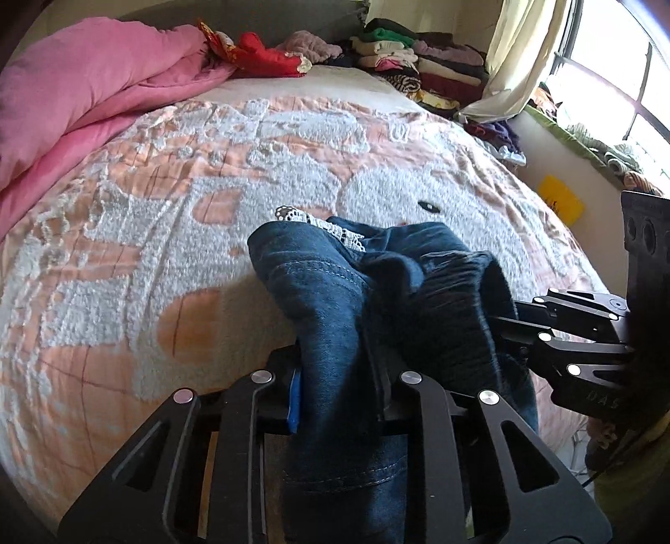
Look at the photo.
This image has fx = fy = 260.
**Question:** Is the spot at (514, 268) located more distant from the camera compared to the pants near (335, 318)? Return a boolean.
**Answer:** true

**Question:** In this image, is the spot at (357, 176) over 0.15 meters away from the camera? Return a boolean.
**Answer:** true

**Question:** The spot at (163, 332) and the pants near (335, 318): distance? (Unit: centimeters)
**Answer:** Just about 12.7 centimeters.

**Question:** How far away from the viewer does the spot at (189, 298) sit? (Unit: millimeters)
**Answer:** Roughly 166 millimeters.

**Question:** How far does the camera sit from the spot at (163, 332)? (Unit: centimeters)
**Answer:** Close to 14.5 centimeters.

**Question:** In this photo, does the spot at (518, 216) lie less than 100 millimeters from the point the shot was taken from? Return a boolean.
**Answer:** false

